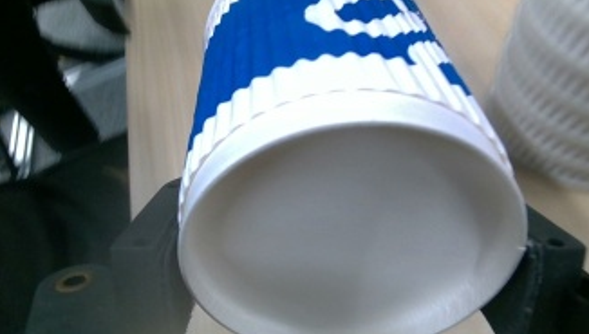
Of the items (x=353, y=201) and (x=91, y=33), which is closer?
(x=353, y=201)

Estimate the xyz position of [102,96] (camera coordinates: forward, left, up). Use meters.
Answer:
(1.109, 0.544, 0.199)

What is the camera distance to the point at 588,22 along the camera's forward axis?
0.107 meters

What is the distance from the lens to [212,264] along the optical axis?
2.63 inches

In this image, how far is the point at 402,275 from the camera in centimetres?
7.2

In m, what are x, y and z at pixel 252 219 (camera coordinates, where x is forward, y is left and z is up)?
(0.064, 0.007, -0.009)

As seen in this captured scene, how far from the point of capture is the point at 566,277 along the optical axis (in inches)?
2.70

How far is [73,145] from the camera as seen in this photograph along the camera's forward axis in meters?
0.460

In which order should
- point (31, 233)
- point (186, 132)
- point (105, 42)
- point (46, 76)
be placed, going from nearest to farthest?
point (186, 132) < point (31, 233) < point (46, 76) < point (105, 42)

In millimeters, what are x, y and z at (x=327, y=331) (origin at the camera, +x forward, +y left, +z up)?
(78, -7, -33)

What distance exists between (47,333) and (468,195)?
6.4cm

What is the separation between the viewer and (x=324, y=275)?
7.1cm

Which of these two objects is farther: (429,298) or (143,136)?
(143,136)

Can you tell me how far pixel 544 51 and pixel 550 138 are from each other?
0.035 meters

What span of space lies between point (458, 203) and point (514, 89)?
112mm

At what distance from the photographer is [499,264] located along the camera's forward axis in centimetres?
6.9

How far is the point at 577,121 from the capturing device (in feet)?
0.430

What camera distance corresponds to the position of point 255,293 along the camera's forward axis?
0.072 meters

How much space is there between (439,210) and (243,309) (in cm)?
4.0

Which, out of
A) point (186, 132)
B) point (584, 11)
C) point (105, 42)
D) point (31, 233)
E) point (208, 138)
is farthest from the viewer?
point (105, 42)

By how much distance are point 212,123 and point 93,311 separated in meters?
0.033

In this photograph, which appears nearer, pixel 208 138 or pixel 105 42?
pixel 208 138
